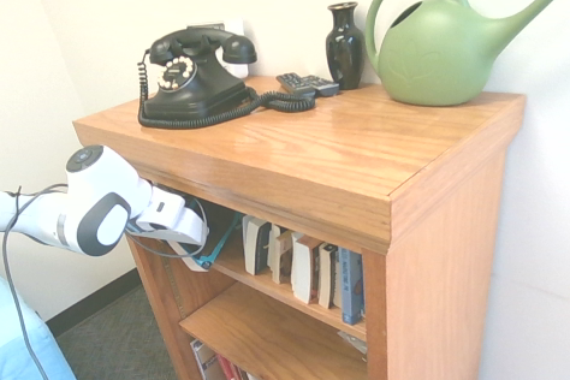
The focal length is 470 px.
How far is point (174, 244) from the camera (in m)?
0.987
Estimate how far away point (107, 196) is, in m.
0.755
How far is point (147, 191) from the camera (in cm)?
83.3
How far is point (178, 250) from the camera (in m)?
1.003
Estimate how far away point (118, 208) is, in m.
0.765
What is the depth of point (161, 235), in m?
0.925
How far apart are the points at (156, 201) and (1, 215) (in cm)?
24.5
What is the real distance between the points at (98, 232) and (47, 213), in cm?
10.3
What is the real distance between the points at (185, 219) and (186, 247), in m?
0.122
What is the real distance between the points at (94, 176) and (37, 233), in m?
0.150
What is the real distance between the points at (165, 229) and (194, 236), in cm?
5.6
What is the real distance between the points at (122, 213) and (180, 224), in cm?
11.5
